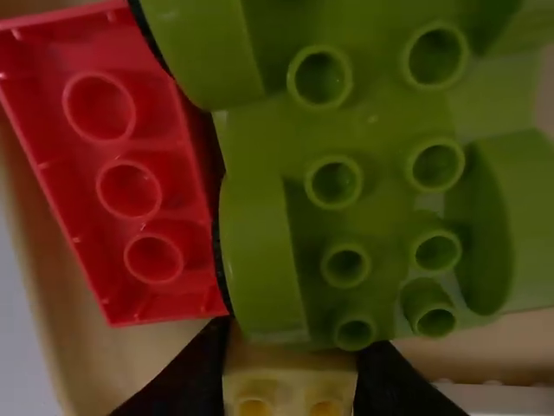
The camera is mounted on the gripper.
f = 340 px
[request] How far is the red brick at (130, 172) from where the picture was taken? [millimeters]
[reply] about 68 millimetres
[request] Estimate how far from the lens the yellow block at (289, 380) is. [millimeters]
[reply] about 72 millimetres
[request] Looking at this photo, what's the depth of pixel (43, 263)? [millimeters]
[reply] about 79 millimetres
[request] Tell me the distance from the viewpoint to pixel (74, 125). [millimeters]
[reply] about 60 millimetres
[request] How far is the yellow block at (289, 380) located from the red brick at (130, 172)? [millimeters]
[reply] about 55 millimetres
